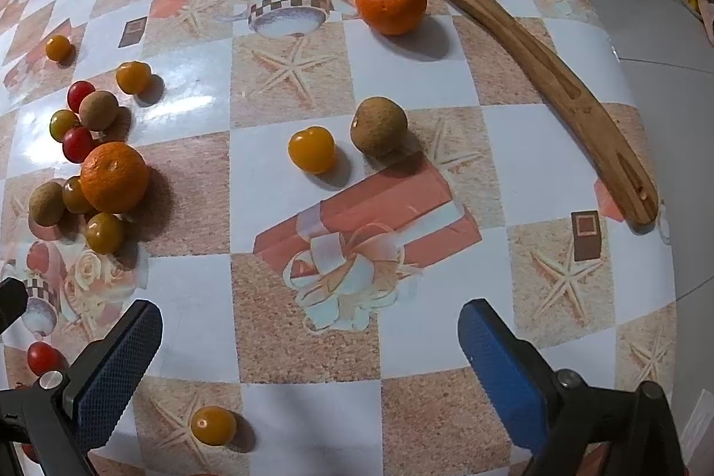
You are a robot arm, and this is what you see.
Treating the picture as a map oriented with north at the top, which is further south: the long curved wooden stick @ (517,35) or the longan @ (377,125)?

the longan

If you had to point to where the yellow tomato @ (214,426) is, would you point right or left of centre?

left

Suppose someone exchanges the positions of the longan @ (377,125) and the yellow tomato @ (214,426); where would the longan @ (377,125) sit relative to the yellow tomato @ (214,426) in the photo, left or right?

left

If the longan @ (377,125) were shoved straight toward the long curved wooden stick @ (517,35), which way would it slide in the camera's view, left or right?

right

